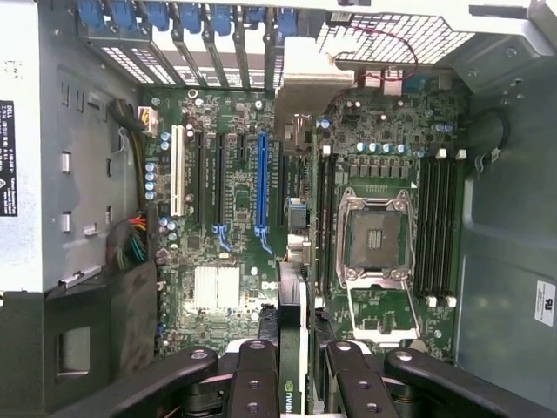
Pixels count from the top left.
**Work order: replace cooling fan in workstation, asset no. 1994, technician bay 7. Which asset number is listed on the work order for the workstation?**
1994

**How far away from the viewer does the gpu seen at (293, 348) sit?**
About 12.8 centimetres.

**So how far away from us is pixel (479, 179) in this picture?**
About 33.2 centimetres.

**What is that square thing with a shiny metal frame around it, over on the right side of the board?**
A CPU socket

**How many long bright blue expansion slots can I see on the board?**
One

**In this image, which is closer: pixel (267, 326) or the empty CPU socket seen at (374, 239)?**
Pixel (267, 326).

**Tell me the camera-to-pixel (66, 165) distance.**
About 21.5 centimetres.

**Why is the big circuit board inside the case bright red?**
The circuit board isn't red; it's green.

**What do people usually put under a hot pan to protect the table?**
A trivet

